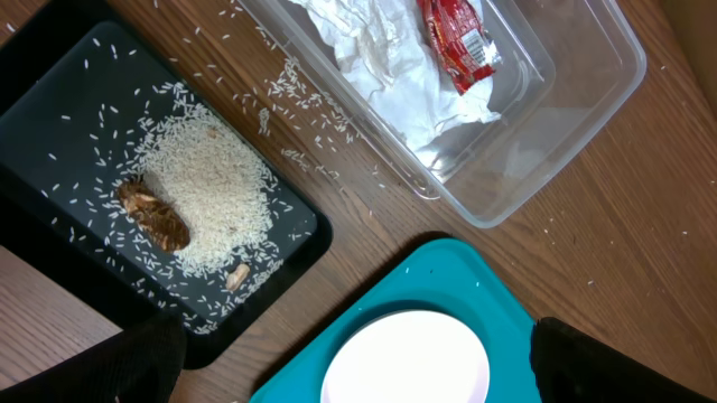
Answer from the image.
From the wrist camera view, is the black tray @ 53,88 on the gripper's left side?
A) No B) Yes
B)
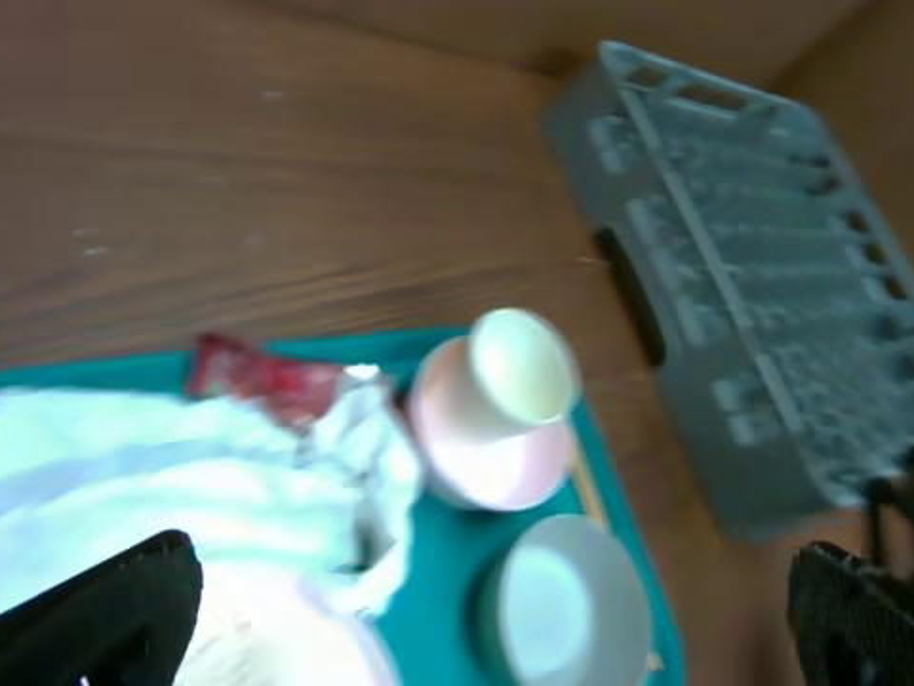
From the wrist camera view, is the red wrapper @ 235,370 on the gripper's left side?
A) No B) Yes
B)
